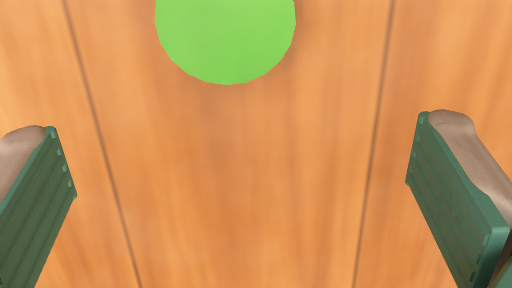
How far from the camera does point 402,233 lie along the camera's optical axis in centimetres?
29.3

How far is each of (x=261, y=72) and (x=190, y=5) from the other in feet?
0.11

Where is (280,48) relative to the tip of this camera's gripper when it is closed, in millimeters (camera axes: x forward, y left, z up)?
(34, -13, 36)

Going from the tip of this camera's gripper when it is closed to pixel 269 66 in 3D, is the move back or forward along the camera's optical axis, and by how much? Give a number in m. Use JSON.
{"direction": "forward", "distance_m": 0.038}

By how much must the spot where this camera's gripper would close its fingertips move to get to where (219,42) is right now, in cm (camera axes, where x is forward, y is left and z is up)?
(3.2, 0.8, 3.8)

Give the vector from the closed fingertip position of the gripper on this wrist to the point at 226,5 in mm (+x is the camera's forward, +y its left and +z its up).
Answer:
(25, 5, 49)

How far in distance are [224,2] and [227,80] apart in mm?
29

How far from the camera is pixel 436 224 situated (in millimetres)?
121

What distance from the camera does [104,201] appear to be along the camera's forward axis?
0.27 m

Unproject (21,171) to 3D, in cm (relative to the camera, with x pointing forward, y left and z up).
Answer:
(11.3, 5.5, -0.6)

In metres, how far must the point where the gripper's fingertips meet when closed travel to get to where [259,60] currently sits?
0.05

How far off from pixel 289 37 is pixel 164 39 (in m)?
0.04

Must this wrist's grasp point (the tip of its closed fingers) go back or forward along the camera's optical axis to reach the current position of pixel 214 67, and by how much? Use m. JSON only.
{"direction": "forward", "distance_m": 0.038}

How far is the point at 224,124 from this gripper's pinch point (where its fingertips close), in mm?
108

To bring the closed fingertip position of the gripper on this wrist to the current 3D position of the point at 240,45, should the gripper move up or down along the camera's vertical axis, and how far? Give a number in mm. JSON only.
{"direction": "up", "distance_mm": 37}

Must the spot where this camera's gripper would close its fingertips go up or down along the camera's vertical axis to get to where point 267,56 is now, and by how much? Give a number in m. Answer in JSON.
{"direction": "up", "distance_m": 0.034}

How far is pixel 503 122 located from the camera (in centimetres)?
24.7

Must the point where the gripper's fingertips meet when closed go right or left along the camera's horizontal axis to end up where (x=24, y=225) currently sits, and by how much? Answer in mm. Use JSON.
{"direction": "left", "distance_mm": 48}

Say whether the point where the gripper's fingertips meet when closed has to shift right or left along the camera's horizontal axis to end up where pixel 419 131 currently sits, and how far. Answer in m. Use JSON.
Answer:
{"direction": "right", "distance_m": 0.048}

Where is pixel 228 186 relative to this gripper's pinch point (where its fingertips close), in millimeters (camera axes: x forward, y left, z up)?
(130, 11, -21)
